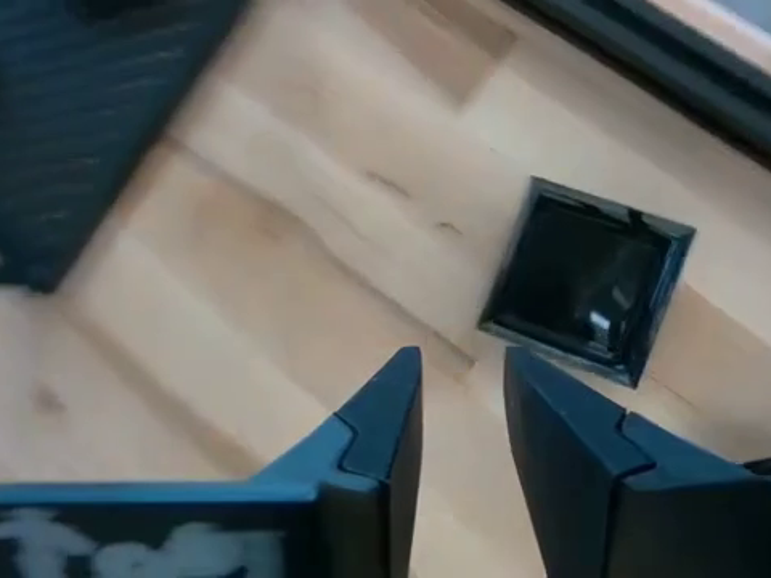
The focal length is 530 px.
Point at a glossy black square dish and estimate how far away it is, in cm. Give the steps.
Position in the image: (579, 299)
Opposite edges: (508, 249), (665, 308)
Span in the image = sqrt((665 - 508)^2 + (308 - 249)^2) = 168 px
Real span: about 6.3 cm
Distance from the camera = focal length * real span / span in the image = 530 * 6.3 / 168 = 19.9 cm
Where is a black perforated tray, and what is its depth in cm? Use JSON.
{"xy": [76, 82], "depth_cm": 26.1}
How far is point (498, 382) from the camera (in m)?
0.215
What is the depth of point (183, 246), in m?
0.248
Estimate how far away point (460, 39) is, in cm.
22.5
